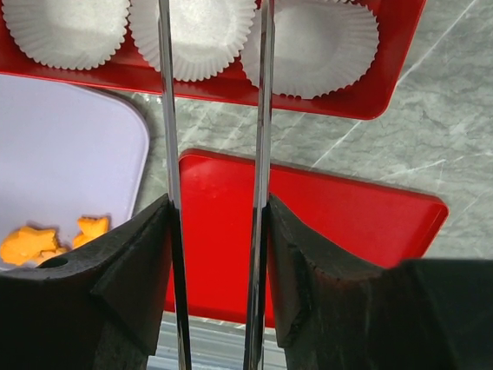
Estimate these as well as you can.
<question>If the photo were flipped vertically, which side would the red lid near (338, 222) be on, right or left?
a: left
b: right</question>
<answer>b</answer>
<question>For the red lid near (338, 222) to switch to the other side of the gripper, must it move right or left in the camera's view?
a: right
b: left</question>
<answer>b</answer>
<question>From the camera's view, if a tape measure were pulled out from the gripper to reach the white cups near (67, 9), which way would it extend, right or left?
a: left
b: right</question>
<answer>a</answer>
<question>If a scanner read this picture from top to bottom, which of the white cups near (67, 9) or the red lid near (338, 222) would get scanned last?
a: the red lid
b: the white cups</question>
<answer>a</answer>
